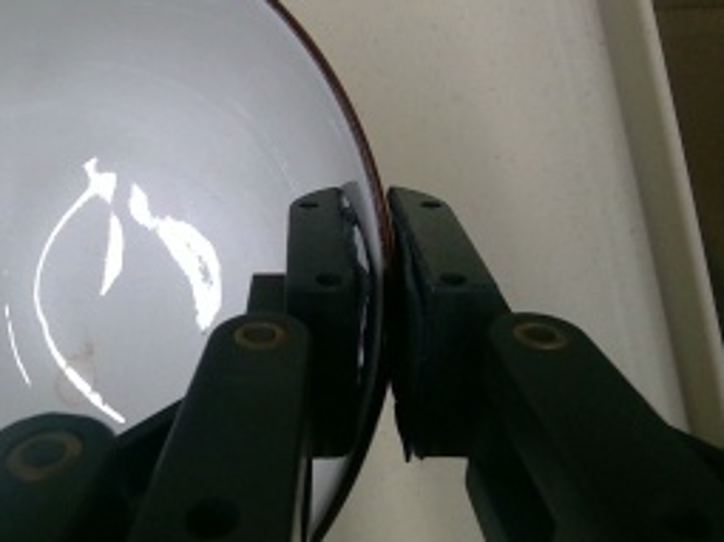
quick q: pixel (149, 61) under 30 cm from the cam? yes
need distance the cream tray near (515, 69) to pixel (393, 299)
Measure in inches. Estimated: 3.1 in.
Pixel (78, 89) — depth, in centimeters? Somewhere near 13.8 cm.
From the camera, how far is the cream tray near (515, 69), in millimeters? It's 151 mm away.
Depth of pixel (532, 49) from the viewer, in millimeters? Looks like 151 mm.
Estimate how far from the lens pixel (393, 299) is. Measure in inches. Maybe 4.0 in.
